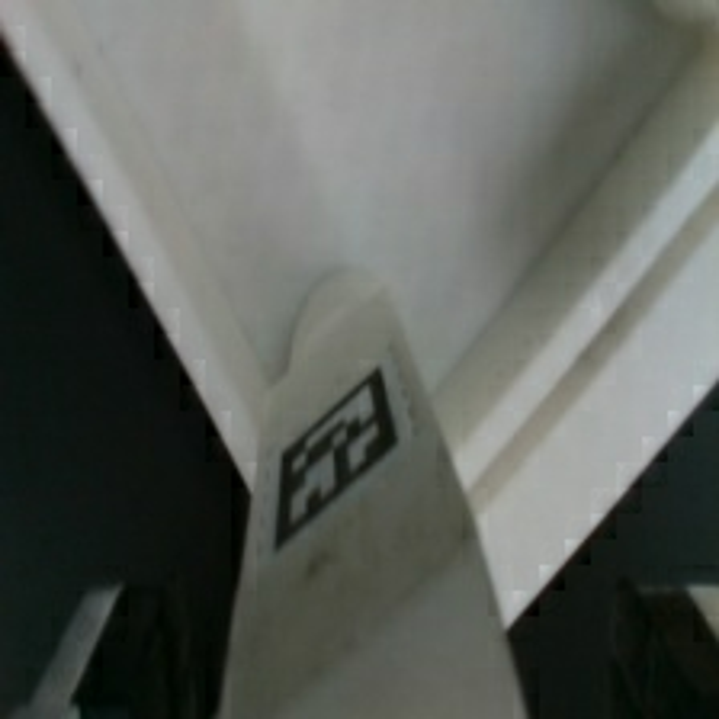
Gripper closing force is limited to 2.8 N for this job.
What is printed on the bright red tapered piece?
The tapered piece is pale grey or off-white, not bright red, and it carries a black and white pattern.
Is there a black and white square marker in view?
Yes, there is a black and white square marker in view.
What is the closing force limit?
The closing force limit is 2.8 N.
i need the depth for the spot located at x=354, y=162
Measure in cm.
The spot located at x=354, y=162 is at a depth of 13.7 cm.
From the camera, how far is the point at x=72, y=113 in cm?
The point at x=72, y=113 appears at a camera distance of 10.4 cm.
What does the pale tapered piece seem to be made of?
It seems to be made of plastic.
